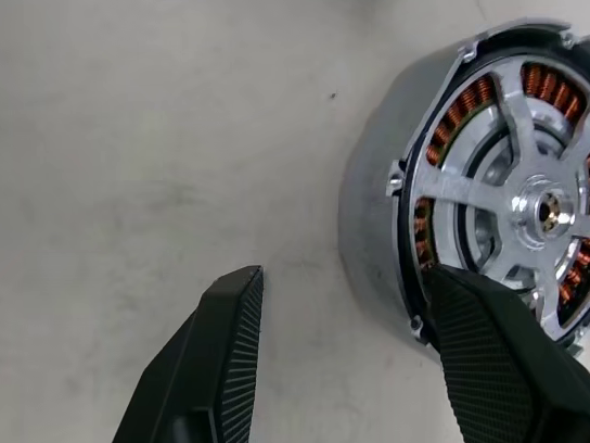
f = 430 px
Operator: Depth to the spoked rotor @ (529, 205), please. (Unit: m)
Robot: 0.109
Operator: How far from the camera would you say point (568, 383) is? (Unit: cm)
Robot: 5.9
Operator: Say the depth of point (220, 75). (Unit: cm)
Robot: 9.9
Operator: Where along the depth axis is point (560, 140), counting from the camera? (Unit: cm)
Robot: 11.5
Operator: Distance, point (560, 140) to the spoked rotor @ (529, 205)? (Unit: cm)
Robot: 2.2
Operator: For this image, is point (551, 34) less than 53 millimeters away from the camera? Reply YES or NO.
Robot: NO
